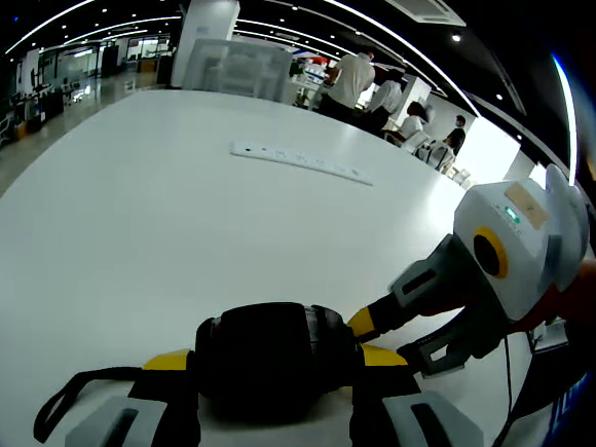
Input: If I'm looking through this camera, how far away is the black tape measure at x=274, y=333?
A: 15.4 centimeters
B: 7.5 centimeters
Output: B: 7.5 centimeters
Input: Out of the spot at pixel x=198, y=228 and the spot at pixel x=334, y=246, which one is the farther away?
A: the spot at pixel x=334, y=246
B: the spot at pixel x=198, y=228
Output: A: the spot at pixel x=334, y=246
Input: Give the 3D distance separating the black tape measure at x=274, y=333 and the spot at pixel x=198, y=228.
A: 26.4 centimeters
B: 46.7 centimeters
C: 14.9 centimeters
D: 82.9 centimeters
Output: C: 14.9 centimeters
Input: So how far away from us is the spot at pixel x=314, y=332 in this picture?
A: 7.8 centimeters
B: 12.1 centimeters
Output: A: 7.8 centimeters
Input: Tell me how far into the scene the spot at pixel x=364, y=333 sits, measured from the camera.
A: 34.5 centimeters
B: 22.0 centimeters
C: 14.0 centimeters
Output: C: 14.0 centimeters
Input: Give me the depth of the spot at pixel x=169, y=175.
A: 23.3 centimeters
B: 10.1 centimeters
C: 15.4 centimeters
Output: A: 23.3 centimeters
